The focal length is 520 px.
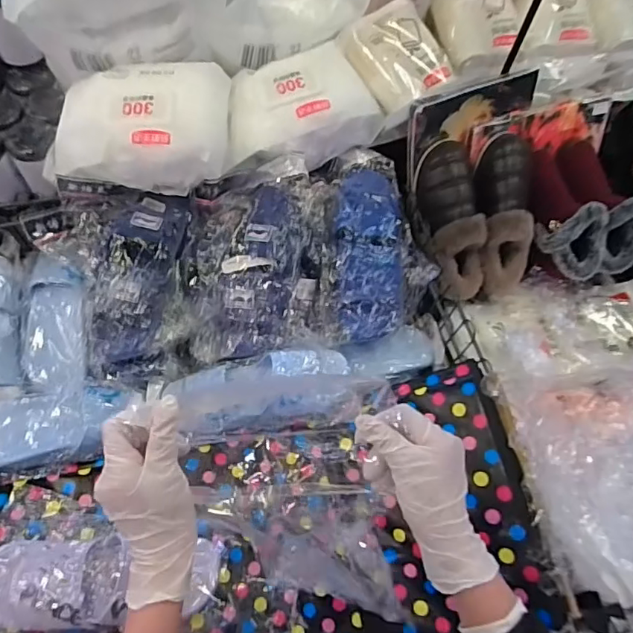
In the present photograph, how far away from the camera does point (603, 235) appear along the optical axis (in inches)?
38.61

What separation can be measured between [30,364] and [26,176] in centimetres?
33.5

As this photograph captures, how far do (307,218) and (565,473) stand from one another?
534 millimetres

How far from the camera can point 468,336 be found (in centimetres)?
85.3

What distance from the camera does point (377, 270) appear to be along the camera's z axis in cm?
83.1

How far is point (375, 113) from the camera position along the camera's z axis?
0.903m

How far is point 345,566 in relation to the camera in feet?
2.352

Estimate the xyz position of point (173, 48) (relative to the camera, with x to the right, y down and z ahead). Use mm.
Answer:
(-243, -450, 885)

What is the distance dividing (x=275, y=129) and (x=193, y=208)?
19.2cm

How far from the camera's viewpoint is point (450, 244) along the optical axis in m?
0.937

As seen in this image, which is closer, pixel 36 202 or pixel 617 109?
pixel 36 202

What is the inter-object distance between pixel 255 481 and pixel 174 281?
35.2 centimetres

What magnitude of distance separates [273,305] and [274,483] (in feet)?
0.889

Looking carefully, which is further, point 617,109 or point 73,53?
point 617,109

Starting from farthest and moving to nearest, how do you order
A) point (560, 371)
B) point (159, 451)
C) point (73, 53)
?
point (560, 371) > point (73, 53) > point (159, 451)

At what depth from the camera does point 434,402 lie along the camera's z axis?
72.0 cm

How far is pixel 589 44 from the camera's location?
104.2 cm

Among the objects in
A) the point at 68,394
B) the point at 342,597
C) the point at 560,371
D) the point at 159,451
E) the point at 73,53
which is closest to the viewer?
the point at 159,451

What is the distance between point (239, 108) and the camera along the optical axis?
35.72 inches

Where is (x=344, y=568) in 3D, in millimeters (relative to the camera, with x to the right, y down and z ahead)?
(39, 359, 717)

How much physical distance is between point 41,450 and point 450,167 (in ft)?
2.680

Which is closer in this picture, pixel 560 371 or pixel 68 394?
pixel 68 394

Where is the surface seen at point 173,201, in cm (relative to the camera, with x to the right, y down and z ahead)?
(-24.4, -19.3, 87.5)
